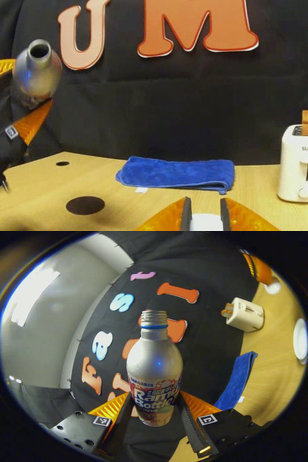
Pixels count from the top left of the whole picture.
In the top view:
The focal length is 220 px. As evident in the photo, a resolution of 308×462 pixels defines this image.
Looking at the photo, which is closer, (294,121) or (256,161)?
(294,121)

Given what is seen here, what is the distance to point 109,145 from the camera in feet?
2.610

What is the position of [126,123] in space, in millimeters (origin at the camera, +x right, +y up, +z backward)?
(-96, -30, -733)

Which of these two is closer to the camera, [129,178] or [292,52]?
[292,52]

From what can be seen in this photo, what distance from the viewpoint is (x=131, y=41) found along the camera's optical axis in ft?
2.145

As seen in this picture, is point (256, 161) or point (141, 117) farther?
point (141, 117)

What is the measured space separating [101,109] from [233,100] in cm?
46.4

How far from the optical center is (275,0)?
0.430 m

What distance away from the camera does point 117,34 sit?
2.198ft

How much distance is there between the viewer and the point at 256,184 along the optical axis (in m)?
0.478

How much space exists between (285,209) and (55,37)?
1.045m

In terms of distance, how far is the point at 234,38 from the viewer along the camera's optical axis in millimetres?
515

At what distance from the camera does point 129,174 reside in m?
0.600

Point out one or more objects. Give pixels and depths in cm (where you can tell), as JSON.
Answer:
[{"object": "small dark round coaster", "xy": [85, 206], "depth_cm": 46.7}, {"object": "folded blue towel", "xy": [176, 173], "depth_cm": 59.1}, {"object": "white knobbed teacup lid", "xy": [206, 229]}]

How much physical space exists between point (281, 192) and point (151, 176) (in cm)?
34.7

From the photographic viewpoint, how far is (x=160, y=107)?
0.662m

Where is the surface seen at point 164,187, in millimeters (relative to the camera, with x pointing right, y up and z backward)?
(21, -219, -546)

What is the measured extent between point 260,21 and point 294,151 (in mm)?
398
